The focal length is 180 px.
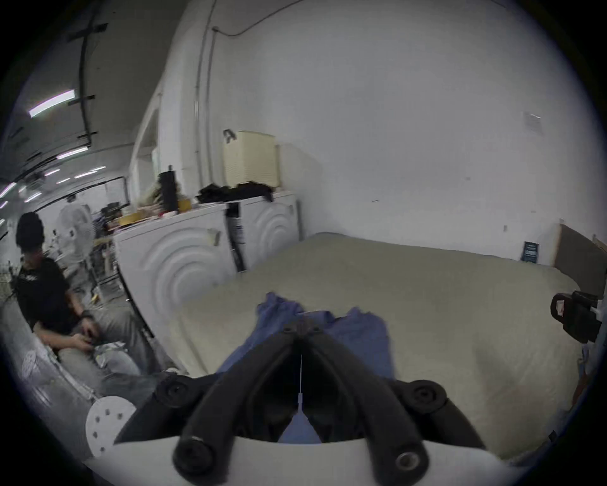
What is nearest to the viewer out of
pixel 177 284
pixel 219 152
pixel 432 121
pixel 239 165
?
pixel 177 284

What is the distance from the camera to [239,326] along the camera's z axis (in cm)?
50.2

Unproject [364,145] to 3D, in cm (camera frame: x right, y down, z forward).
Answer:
(41.4, -67.8, 107.8)

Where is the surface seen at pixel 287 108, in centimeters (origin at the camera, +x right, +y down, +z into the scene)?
(-14.3, -117.0, 126.1)

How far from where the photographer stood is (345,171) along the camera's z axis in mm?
1216

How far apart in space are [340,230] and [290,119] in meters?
1.042

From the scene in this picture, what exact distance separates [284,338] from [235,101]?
2295 mm

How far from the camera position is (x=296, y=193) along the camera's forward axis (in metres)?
1.496

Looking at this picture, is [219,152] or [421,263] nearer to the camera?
[421,263]

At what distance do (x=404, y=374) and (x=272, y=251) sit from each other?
1.018 metres

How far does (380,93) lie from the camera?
34.13 inches

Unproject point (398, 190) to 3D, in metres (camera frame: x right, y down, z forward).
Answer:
(0.629, -0.351, 1.054)

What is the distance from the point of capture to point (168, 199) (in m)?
0.652

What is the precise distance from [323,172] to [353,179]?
0.250 metres

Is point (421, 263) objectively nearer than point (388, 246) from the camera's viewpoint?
Yes

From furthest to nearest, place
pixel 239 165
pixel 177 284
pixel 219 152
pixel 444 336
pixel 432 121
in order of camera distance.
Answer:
pixel 219 152
pixel 239 165
pixel 432 121
pixel 177 284
pixel 444 336

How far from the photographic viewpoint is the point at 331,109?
1.093 m

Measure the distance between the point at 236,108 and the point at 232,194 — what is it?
4.373 ft

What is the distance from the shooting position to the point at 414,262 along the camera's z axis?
2.641ft

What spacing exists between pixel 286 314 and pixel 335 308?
0.524ft

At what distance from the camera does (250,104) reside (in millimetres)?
1419

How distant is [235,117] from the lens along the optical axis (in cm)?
157.6

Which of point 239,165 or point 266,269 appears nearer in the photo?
point 266,269
